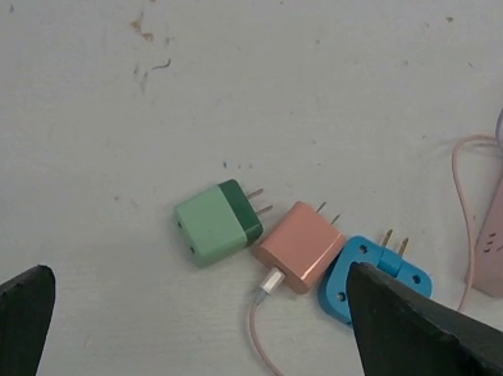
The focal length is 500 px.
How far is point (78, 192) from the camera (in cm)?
32.7
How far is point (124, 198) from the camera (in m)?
0.330
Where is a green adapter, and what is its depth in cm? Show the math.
Position in the image: (216, 220)
Opposite edges: (210, 188), (240, 250)
Apparent size = sqrt((240 - 210)^2 + (250 - 188)^2) = 69 px
Physical size ≈ 4.3 cm
Depth = focal length * physical size / apparent size = 500 * 4.3 / 69 = 31.2 cm
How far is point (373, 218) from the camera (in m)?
0.352
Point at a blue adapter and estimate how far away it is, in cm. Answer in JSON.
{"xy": [359, 250], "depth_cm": 32.5}
